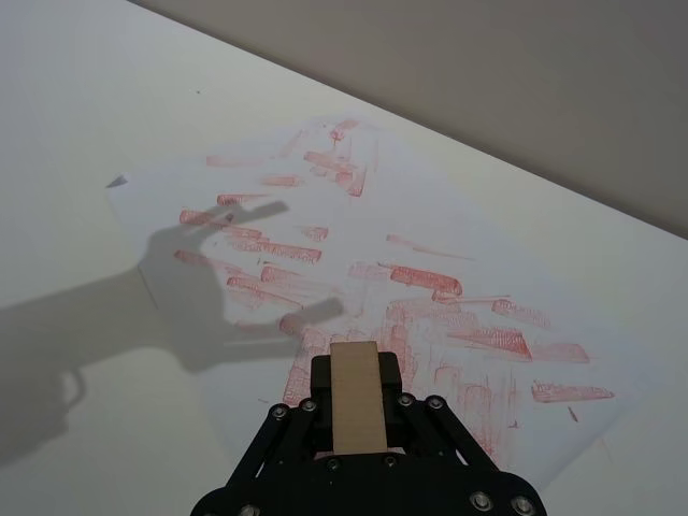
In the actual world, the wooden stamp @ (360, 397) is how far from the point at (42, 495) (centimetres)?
13.4 centimetres

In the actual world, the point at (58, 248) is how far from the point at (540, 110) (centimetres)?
33.7 centimetres

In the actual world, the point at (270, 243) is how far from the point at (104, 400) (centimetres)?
11.9 centimetres

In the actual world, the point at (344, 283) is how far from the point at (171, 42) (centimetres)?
34.8 centimetres

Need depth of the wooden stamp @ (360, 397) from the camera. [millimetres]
143 millimetres

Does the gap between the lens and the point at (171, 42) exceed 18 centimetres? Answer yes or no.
yes

